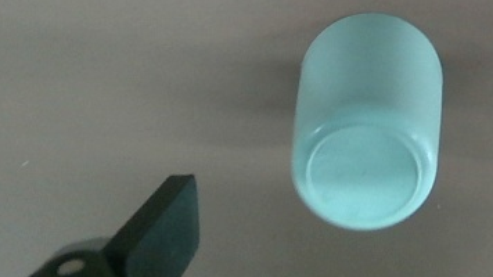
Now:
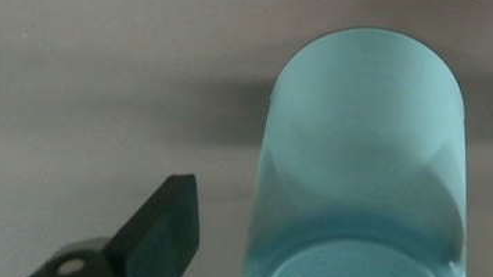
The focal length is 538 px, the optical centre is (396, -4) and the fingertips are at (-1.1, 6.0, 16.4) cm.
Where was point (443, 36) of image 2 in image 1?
[427, 20]
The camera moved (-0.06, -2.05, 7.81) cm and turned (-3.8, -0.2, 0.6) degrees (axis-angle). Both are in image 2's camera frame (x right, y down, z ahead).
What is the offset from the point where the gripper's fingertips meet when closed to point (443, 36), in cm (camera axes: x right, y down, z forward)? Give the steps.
Match in image 1: (427, 20)
Lens distortion: small
With the camera's turn undone = (427, 20) rotated by (3.8, 0.2, -0.6) degrees = (429, -16)
Parallax in y = -16 - 36 = -52 px
Pixels from centre = -16 - (-4) = -12 px
Depth = (focal length * move down - pixels from centre * move ahead) / parallax = (538 * (-2.05) - (-12) * 7.81) / (-52) = (-1102.9 - (-93.72)) / (-52) = -1009.18 / (-52) = 19.4 cm
Right of the camera = (x - centre x) * depth / focal length = (443 - 396) * 19.4 / 538 = 1.7 cm
Down from the camera = (y - centre y) * depth / focal length = (36 - (-4)) * 19.4 / 538 = 1.4 cm
Offset = (right, down, depth) - fingertips = (1.7, 1.4, 19.4) - (-1.1, 6.0, 16.4) = (2.8, -4.6, 3.0) cm
Between the fingers? no
